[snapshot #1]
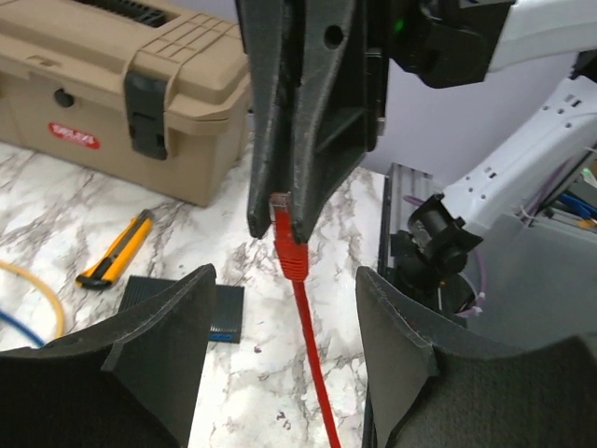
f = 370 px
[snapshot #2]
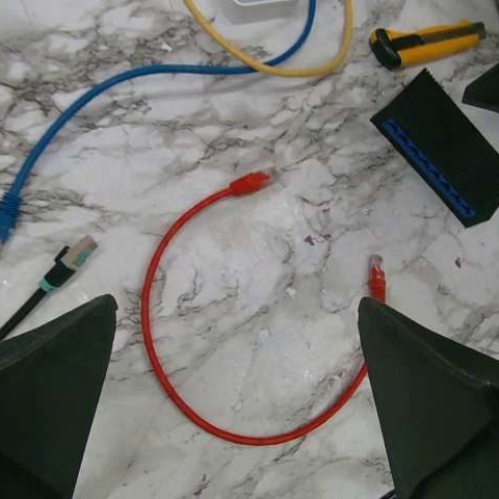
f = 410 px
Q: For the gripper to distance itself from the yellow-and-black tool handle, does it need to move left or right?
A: left
